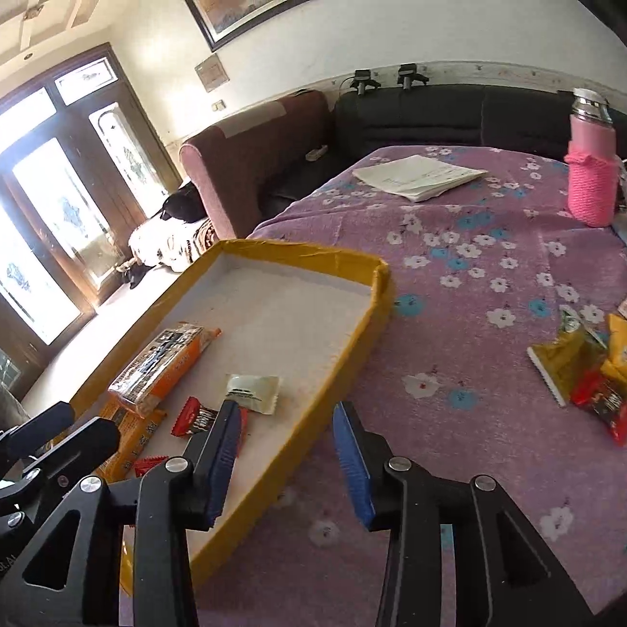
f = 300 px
Compared with the white sachet @ (251, 386), which side edge of the frame is the orange cracker pack @ (156, 369) closer to, left or right?
(A) right
(B) left
Answer:
(B) left
Copying the photo's arrangement of the orange cracker pack @ (156, 369) and the white sachet @ (251, 386) onto a shelf, which side would the white sachet @ (251, 386) occupy, left or right?
(A) left
(B) right
Answer:
(B) right
